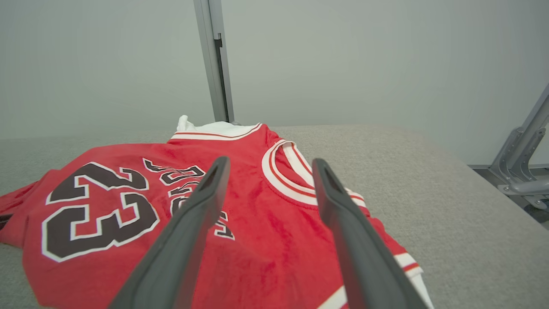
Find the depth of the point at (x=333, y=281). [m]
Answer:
Roughly 0.150 m
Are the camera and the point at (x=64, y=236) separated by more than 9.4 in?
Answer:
No
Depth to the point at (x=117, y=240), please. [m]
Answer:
Roughly 0.150 m
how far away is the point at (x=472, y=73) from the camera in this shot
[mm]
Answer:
Roughly 596 mm
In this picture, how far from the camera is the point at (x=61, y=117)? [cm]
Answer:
Roughly 66.4 cm
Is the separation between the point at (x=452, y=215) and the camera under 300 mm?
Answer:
Yes
